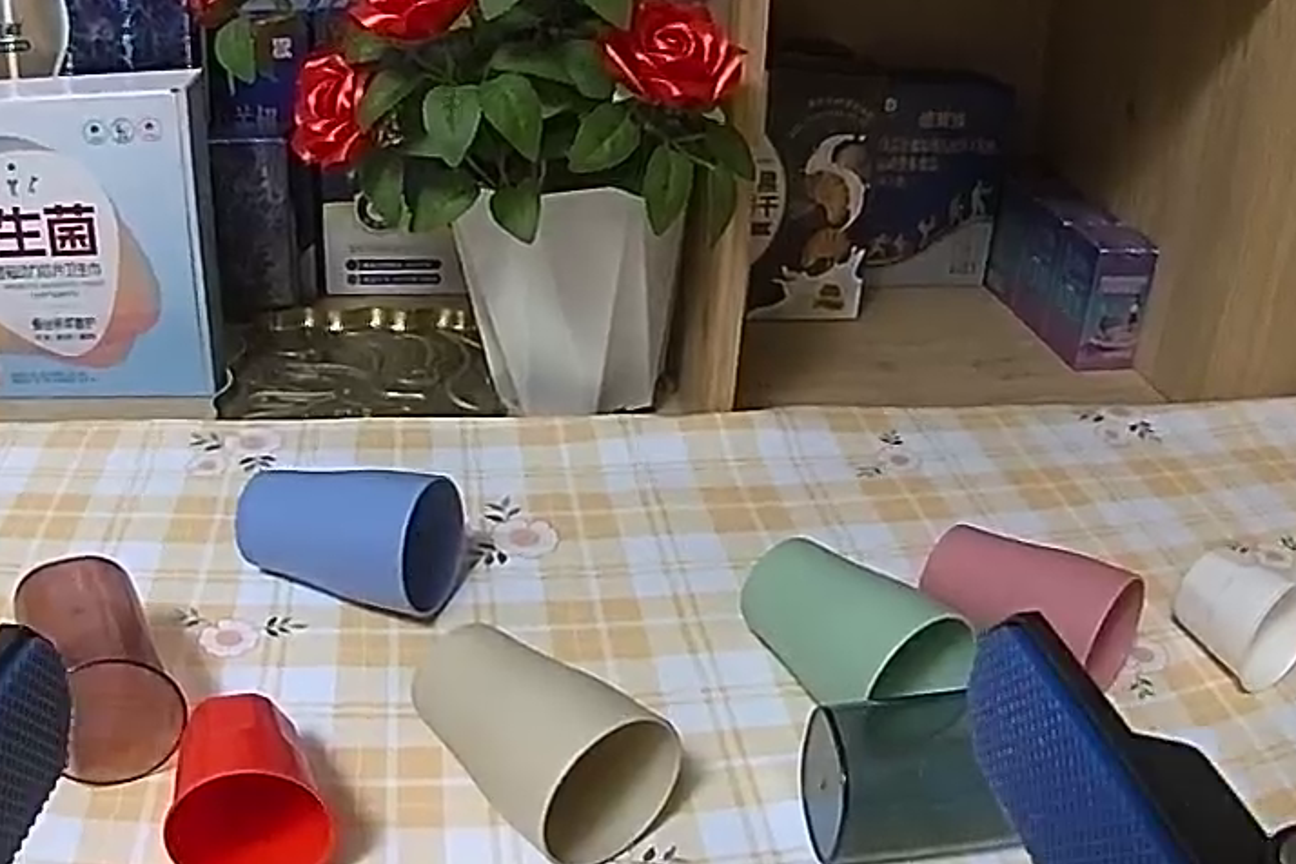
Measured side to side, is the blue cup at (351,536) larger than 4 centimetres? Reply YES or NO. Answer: YES
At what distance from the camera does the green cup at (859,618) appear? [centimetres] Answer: 45.8 centimetres
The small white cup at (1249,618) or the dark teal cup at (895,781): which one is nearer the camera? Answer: the dark teal cup
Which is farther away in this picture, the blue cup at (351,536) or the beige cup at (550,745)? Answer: the blue cup
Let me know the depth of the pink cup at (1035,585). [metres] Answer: 0.478 metres
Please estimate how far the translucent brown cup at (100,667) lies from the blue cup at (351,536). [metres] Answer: 0.148 metres
